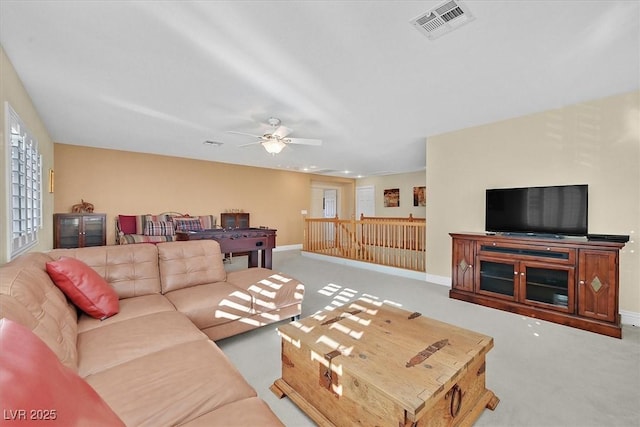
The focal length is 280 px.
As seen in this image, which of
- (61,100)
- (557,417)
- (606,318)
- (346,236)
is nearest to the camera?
(557,417)

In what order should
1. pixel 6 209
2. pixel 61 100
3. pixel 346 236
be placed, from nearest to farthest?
pixel 6 209 → pixel 61 100 → pixel 346 236

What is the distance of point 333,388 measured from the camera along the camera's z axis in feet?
4.90

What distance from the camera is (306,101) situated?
3211 millimetres

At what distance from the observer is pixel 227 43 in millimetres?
2119

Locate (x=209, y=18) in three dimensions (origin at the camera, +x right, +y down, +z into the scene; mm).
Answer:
(-720, -1270, 1848)

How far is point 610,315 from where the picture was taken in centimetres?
271

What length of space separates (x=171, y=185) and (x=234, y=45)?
17.3 feet

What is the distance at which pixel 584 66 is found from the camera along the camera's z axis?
2.44 m

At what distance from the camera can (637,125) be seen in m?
2.95

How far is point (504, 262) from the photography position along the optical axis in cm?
339

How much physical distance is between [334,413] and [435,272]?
353cm

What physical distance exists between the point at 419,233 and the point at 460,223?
1724 millimetres

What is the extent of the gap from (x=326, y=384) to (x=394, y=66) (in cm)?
245

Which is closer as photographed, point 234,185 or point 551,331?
point 551,331

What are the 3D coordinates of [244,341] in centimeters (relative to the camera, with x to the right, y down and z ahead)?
(-67, 114, 253)

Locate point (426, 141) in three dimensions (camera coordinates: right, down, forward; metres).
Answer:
(1.82, -1.23, 4.85)

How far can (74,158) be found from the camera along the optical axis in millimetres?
5488

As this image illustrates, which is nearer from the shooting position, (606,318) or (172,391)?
(172,391)

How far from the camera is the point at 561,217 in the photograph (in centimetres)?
326

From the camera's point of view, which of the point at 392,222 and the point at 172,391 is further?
the point at 392,222

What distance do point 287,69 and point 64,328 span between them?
238 cm

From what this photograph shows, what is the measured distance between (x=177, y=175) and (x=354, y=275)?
4696 mm
